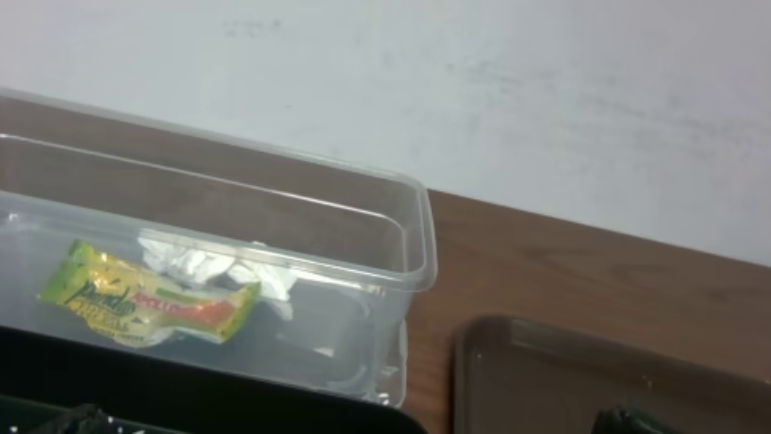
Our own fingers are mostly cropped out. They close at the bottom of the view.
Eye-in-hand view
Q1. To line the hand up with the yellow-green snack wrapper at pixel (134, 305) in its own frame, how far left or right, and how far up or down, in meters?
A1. 0.119m left, 0.080m down

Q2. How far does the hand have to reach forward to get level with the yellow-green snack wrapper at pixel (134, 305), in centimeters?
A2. around 16.9cm

